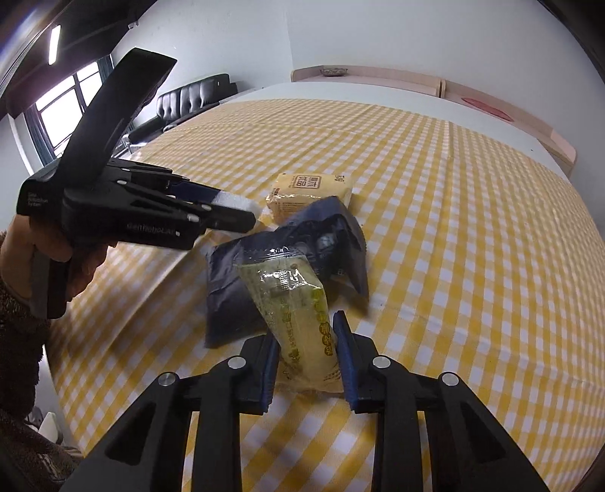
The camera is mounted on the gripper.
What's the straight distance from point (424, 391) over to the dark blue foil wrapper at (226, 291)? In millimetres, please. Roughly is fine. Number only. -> 124
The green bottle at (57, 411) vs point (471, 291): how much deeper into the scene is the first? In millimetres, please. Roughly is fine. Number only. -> Can't see any green bottle
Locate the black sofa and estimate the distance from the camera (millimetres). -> (188, 98), 1955 millimetres
